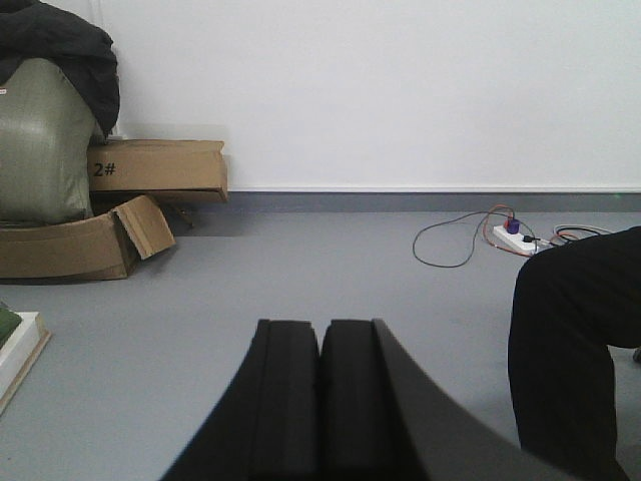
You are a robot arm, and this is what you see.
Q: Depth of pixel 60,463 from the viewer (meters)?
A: Close to 1.115 m.
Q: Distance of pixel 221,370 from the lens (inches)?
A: Looks like 54.5 in.
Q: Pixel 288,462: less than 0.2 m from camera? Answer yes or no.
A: yes
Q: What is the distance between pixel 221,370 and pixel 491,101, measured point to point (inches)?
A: Somewhere around 59.5 in.
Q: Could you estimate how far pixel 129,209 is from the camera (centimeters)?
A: 174.6 cm from the camera.
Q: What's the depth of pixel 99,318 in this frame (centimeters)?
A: Estimated at 157.9 cm.
